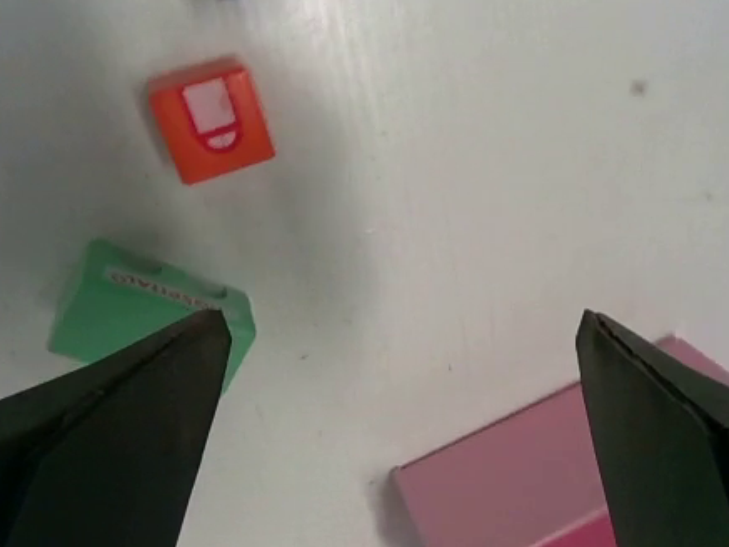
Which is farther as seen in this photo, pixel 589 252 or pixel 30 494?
pixel 589 252

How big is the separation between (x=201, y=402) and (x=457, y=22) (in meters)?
0.167

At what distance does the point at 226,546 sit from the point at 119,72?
8.35 inches

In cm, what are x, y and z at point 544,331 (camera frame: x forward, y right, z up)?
(30.8, 8.7, -2.8)

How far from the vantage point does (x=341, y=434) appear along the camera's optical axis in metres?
0.300

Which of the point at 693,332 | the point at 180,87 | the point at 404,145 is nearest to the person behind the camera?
the point at 180,87

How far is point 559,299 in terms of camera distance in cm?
30.3

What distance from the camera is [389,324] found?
0.282 meters

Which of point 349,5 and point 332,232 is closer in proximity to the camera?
point 349,5

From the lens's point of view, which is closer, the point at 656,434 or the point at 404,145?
the point at 656,434

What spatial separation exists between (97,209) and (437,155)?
12.4 centimetres

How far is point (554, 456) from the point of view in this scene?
0.295 meters

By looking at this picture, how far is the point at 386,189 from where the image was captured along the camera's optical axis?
255 mm

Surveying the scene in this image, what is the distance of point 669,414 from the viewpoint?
0.091 meters

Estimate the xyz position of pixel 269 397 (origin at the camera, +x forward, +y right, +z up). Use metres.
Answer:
(0.282, -0.039, -0.052)

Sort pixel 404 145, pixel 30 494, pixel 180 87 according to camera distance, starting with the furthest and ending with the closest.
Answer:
1. pixel 404 145
2. pixel 180 87
3. pixel 30 494

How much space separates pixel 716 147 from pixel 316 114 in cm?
19.1

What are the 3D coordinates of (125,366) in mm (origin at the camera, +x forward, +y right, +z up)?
(110, -38, -15)

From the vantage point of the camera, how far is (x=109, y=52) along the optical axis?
0.211 metres

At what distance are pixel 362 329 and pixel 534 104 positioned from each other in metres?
0.117

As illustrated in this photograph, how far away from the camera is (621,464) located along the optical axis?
11.5 centimetres

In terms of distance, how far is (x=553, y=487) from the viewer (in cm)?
28.1

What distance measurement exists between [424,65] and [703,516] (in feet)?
0.633
